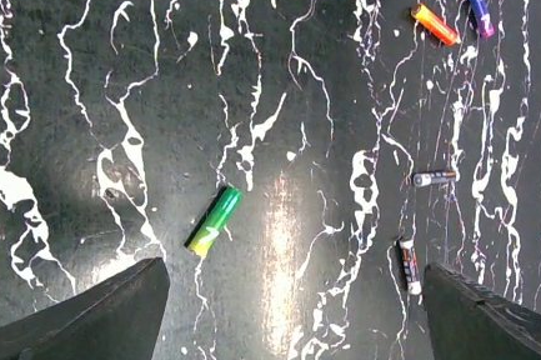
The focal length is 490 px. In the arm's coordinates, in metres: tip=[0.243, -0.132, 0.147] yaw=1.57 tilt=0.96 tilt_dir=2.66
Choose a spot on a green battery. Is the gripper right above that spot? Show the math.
Green battery: at (200, 244)
Where the gripper would land: (154, 227)
Gap right in the picture ~ 0.023 m
Gap up in the picture ~ -0.010 m
Picture right, in the arm's axes = (cos(yaw), sin(yaw)) = (cos(1.57), sin(1.57)) = (0.001, 1.000)
Picture up, in the arm's axes = (-sin(yaw), cos(yaw)) = (-1.000, 0.001)
Move = gap right * picture right + gap up * picture up = 0.023 * (0.001, 1.000) + (-0.010) * (-1.000, 0.001) = (0.010, 0.023) m
Goal = tip + move = (0.243, -0.132) + (0.010, 0.023) = (0.253, -0.109) m
Distance to move = sqrt(0.010**2 + 0.023**2) = 0.025 m
Lined up (within 0.02 m)? 0.025 >= 0.02, so no
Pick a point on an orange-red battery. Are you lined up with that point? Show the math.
Orange-red battery: at (425, 16)
Where the gripper would land: (154, 227)
Gap right in the picture ~ 0.194 m
Gap up in the picture ~ 0.145 m
Picture right, in the arm's axes = (cos(yaw), sin(yaw)) = (cos(1.57), sin(1.57)) = (0.001, 1.000)
Picture up, in the arm's axes = (-sin(yaw), cos(yaw)) = (-1.000, 0.001)
Move = gap right * picture right + gap up * picture up = 0.194 * (0.001, 1.000) + 0.145 * (-1.000, 0.001) = (-0.145, 0.194) m
Goal = tip + move = (0.243, -0.132) + (-0.145, 0.194) = (0.098, 0.062) m
Distance to move = sqrt((-0.145)**2 + 0.194**2) = 0.242 m
Lined up (within 0.02 m)? 0.242 >= 0.02, so no
